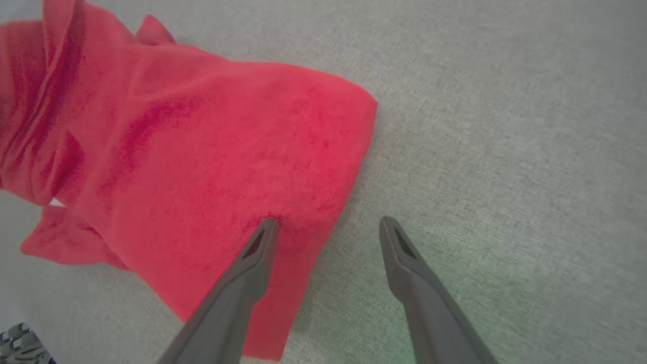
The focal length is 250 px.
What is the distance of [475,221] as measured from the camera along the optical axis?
0.131m

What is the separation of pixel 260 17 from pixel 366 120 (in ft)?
0.510

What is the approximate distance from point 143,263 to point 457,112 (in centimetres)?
19.0

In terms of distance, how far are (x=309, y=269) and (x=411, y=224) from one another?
6.1cm

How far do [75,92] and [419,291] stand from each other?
0.200 m

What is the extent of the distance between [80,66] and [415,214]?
20.9cm

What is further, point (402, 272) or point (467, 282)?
point (467, 282)

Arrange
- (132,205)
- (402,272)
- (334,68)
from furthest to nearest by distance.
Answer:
(334,68) > (132,205) > (402,272)

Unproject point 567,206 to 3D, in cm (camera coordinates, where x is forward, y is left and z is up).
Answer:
(12.7, -12.9, -1.3)

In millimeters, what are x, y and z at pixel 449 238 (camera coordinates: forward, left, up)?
(131, -67, -30)

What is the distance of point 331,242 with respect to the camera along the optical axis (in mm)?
140

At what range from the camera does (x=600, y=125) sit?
0.138 m

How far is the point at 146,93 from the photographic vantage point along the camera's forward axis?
127 millimetres

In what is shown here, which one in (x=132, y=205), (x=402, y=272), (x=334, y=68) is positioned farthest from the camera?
(x=334, y=68)

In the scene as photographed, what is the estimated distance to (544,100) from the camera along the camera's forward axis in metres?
0.147

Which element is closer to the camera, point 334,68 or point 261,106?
point 261,106

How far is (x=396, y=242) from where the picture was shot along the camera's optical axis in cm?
8.9

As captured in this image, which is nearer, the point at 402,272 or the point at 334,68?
the point at 402,272

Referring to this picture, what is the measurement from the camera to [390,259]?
88mm

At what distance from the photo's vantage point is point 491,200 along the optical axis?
5.24 inches

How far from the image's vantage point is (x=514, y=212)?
0.425 feet

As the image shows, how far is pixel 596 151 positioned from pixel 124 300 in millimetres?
307

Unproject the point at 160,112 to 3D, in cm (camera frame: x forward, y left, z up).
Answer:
(12.5, 8.2, 3.5)
